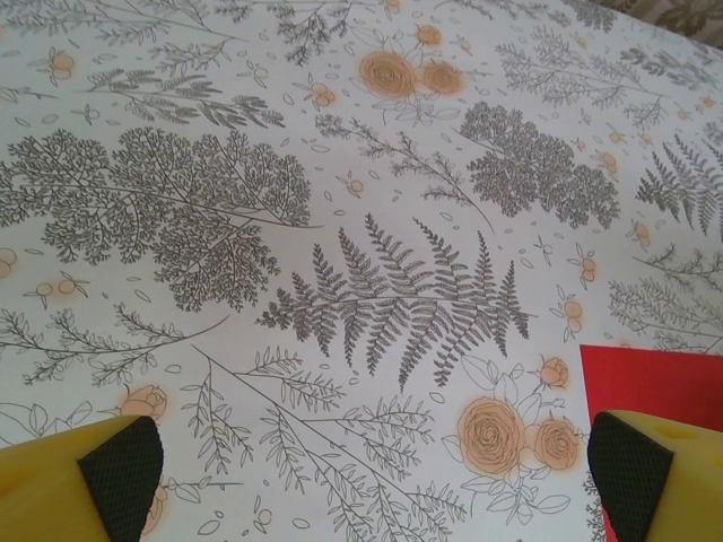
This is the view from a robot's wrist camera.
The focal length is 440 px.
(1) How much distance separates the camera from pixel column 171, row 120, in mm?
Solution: 247
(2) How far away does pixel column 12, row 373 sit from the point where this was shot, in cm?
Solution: 18.9
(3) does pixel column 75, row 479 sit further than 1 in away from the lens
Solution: yes
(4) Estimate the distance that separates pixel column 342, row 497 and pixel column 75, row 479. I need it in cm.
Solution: 16.1
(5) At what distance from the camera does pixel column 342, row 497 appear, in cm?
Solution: 20.7
